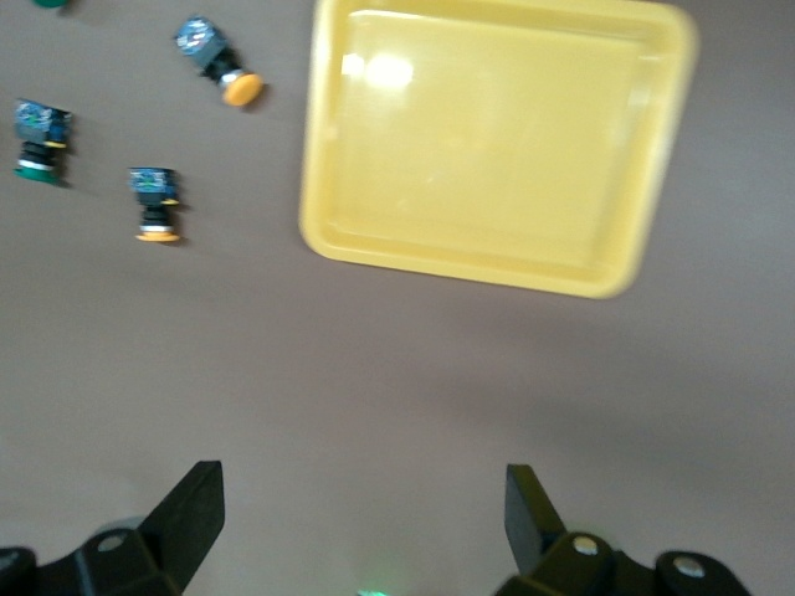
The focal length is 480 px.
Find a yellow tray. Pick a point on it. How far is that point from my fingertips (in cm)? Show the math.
Where the fingertips would meet: at (369, 474), depth: about 16.4 cm
Yellow tray: at (490, 137), depth: about 47.6 cm
Ahead = object depth - fingertip depth = 47.6 - 16.4 = 31.2 cm
Right of the fingertips: about 9.9 cm
Down from the fingertips: about -22.1 cm
Total distance = sqrt(ahead^2 + right^2 + down^2) = sqrt(31.2^2 + 9.9^2 + (-22.1)^2) = 39.5 cm
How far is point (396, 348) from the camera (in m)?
0.539
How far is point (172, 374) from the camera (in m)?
0.570
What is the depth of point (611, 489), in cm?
56.1
